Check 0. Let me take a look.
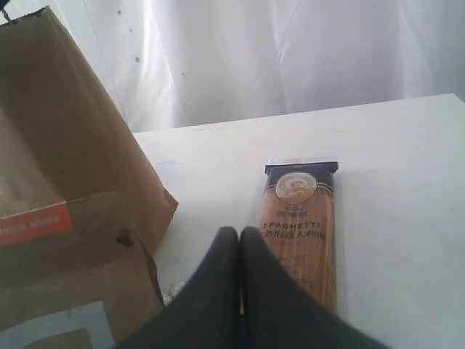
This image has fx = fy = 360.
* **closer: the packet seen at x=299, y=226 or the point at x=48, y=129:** point at x=48, y=129
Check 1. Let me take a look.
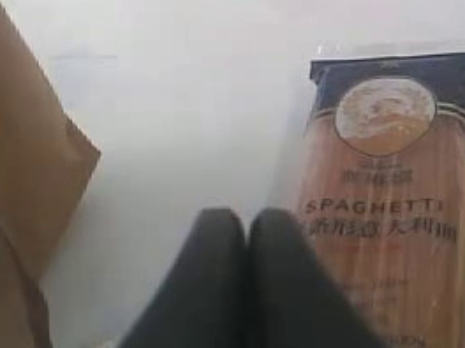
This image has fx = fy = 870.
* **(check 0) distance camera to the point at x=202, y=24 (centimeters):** 75.6
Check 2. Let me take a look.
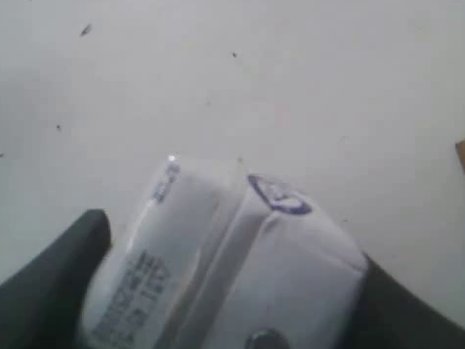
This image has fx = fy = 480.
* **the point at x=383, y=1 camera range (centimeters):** 18.5
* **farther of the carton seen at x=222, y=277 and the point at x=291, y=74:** point at x=291, y=74
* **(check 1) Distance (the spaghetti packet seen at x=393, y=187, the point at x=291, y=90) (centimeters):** 15.0
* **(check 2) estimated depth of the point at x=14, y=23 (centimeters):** 19.1
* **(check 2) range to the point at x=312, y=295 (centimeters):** 8.8
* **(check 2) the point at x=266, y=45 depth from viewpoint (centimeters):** 18.6
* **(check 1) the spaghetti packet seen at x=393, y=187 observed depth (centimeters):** 40.0
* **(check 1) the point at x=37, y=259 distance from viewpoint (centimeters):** 43.2
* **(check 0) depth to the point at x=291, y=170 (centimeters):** 47.5
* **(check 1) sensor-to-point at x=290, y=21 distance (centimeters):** 61.3
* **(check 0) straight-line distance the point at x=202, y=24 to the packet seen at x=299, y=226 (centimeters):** 53.2
